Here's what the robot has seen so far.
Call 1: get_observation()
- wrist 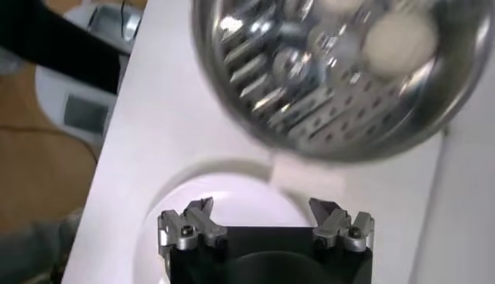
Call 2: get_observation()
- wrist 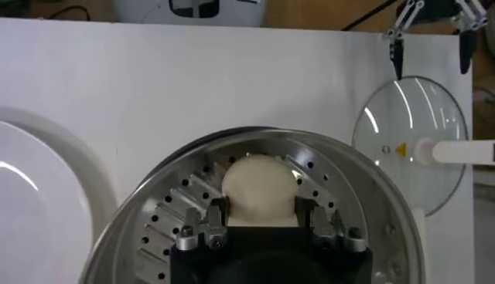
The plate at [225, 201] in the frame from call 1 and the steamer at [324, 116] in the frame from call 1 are 227 millimetres apart.
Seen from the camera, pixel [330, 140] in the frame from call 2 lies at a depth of 213 millimetres.
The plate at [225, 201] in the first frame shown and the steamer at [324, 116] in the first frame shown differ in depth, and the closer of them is the steamer.
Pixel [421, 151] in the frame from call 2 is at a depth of 484 millimetres.
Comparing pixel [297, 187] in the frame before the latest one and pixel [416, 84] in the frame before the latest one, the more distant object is pixel [297, 187] in the frame before the latest one.
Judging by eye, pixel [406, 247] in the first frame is 448 millimetres from the camera.
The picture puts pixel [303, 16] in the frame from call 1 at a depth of 311 millimetres.
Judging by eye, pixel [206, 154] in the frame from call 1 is 456 millimetres from the camera.
